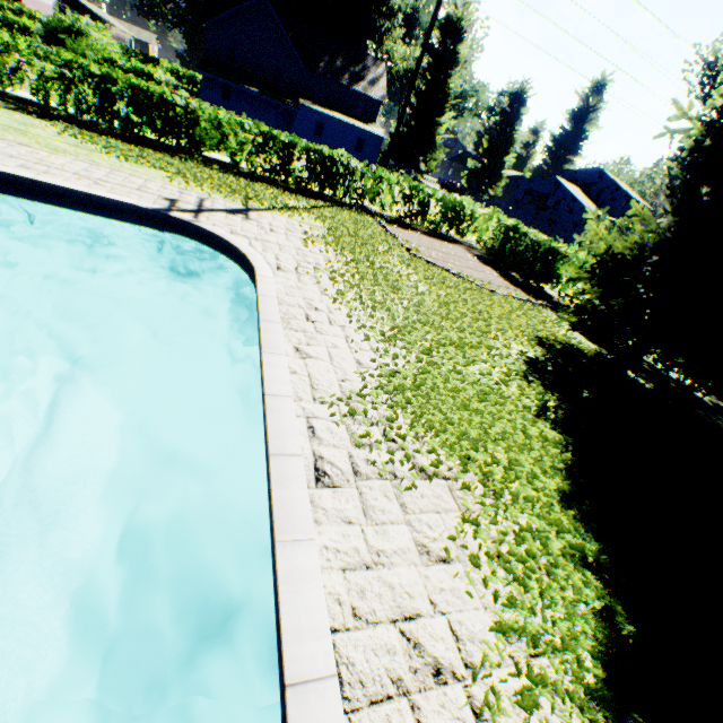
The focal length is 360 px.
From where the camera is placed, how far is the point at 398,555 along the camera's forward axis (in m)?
2.94

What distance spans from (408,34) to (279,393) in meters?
92.1

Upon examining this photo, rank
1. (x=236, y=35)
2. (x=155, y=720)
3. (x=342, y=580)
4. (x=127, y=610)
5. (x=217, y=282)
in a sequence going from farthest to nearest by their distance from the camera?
(x=236, y=35) > (x=217, y=282) > (x=127, y=610) > (x=155, y=720) > (x=342, y=580)

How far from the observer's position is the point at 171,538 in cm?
505

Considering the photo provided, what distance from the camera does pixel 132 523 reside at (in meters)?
5.06

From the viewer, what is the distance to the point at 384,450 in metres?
3.91

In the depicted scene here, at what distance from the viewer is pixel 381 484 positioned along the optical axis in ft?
11.5

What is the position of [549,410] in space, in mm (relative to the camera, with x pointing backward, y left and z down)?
(-5910, -3075, 803)

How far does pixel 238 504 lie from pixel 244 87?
4474 cm

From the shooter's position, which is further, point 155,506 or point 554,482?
point 155,506

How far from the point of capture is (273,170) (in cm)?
1429

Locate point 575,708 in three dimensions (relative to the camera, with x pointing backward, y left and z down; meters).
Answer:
(-2.44, -1.44, 2.34)

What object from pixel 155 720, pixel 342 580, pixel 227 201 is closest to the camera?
pixel 342 580

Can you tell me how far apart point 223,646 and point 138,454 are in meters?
3.30

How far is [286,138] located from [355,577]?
15.5m

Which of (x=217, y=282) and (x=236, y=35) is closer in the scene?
(x=217, y=282)

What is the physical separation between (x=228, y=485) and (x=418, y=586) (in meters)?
4.24

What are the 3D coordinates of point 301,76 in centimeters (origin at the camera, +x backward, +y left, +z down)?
(-4150, 694, -3275)

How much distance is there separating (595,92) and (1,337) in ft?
294

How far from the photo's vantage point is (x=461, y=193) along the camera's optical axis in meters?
53.1

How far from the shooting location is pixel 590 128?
68.1 m

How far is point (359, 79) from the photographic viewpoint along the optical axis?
44.1m

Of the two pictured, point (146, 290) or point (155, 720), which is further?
point (146, 290)
